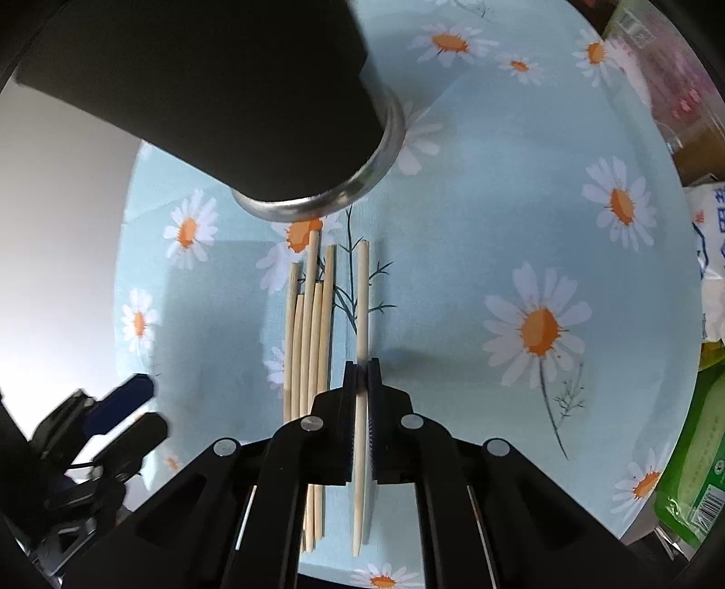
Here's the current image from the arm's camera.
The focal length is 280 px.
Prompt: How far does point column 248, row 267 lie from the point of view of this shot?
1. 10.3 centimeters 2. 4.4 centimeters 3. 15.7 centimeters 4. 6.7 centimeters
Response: 3

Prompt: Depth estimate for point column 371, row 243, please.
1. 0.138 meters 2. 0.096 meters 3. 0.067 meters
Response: 1

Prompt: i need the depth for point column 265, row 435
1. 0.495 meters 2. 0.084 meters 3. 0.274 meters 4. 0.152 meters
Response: 4

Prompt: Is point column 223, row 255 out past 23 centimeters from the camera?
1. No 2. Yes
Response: 1

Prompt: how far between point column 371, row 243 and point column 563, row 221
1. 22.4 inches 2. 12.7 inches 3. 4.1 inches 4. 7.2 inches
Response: 3

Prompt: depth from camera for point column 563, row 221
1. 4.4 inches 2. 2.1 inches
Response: 1

